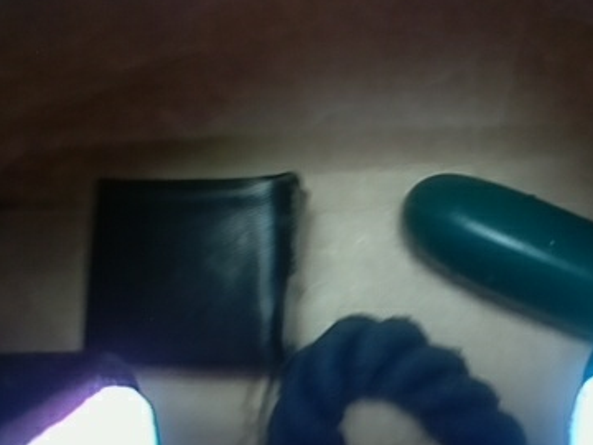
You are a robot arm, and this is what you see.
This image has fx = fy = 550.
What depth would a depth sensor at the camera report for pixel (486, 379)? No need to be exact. Looks like 127mm.
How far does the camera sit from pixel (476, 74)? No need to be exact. Looks like 143mm.
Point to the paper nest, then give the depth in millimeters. I can't find the paper nest in this picture.
